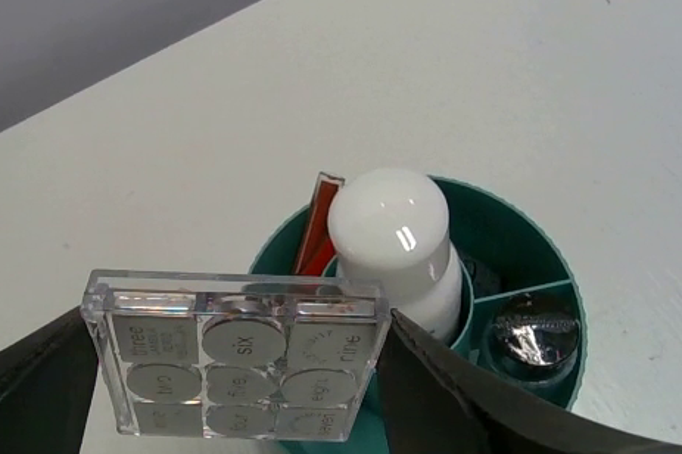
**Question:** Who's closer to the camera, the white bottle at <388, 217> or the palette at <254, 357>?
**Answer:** The palette.

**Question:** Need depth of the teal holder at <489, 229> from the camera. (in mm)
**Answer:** 282mm from the camera.

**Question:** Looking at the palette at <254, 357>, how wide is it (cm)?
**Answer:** I'd put it at 6.8cm.

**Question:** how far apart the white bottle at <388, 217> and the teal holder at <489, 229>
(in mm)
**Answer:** That's roughly 135mm.

